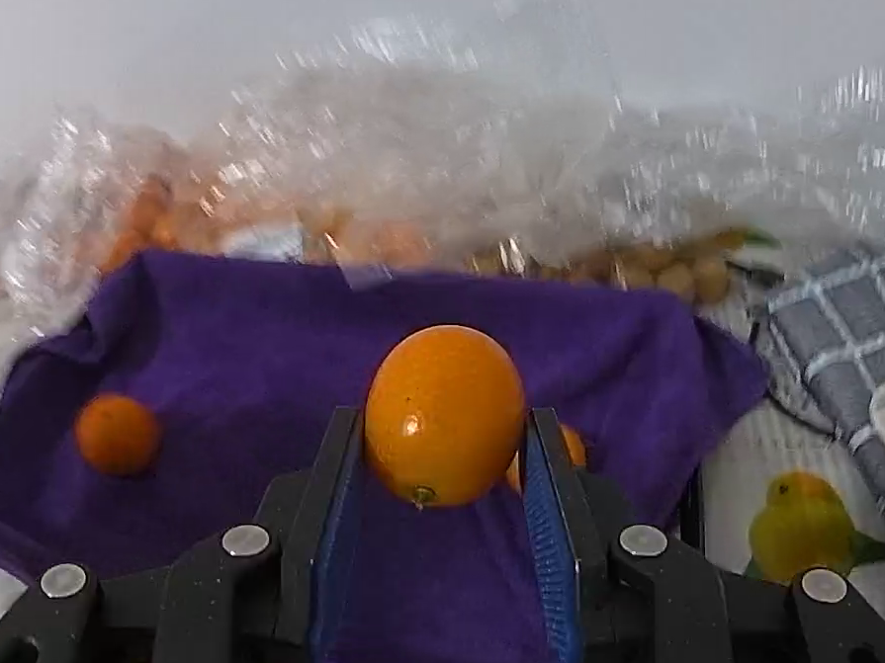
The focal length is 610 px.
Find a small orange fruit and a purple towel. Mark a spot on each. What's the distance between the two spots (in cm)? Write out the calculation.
Small orange fruit: at (444, 403), depth ≈ 10.6 cm
Purple towel: at (241, 355), depth ≈ 31.9 cm
Gap across the image ≈ 11.4 cm
Depth gap = 31.9 − 10.6 = 21.3 cm
Straight-line distance = √(gap across the image² + depth gap²) = √(11.4² + 21.3²) = 24.2 cm
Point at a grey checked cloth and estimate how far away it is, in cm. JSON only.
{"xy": [840, 328], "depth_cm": 24.9}
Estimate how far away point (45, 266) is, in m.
0.353
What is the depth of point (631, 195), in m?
0.276
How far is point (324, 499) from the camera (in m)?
0.087
